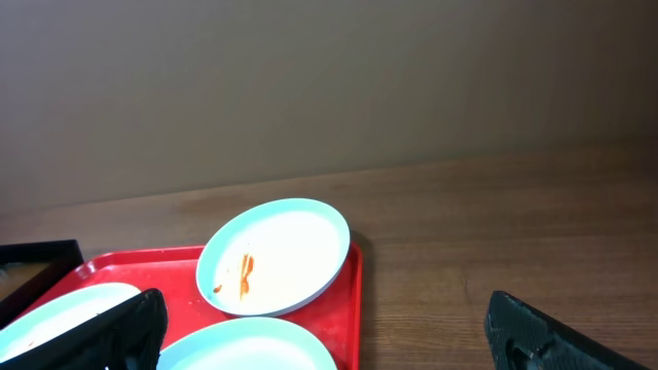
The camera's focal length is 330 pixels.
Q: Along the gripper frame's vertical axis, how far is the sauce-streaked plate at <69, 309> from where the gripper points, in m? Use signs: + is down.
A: 0.223
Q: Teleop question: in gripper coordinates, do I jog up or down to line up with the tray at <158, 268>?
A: down
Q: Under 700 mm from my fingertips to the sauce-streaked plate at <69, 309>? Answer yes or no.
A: Yes
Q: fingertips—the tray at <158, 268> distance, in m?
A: 0.428
